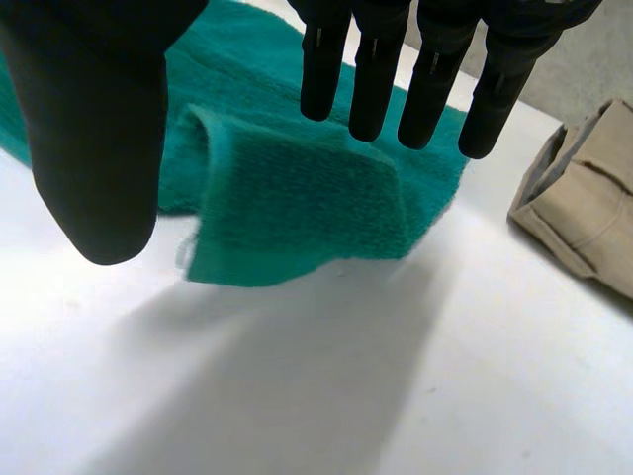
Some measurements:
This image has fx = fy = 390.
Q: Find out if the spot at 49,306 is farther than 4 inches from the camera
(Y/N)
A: Y
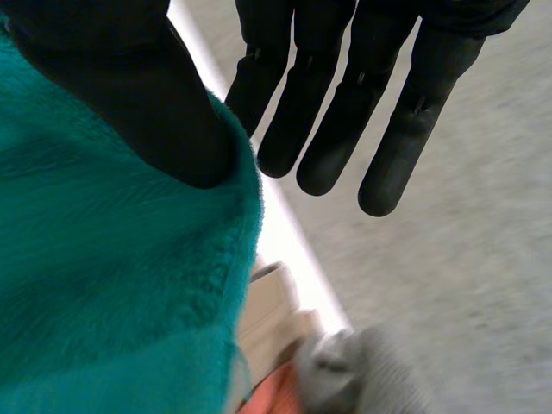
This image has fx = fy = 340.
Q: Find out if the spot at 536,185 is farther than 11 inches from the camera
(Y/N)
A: Y
